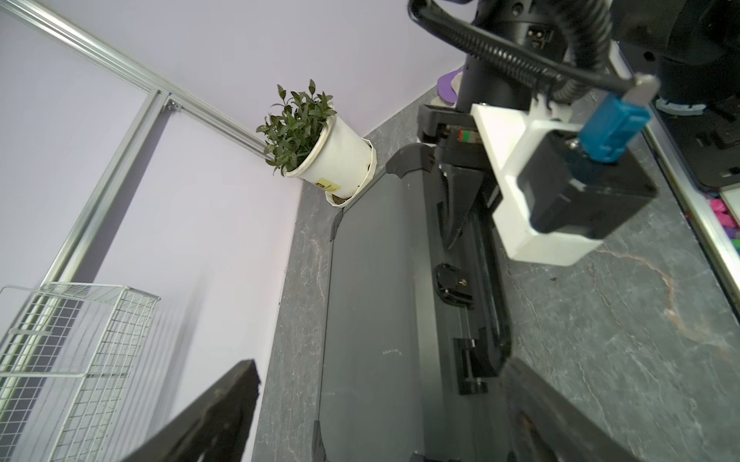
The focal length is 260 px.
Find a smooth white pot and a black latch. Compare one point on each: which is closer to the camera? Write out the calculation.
Smooth white pot: pixel (335, 166), depth ≈ 51.1 cm
Black latch: pixel (451, 278), depth ≈ 19.2 cm
Depths: 19.2 < 51.1
Closer to the camera: black latch
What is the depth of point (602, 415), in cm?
21.9
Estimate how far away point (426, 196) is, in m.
0.225
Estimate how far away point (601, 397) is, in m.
0.223
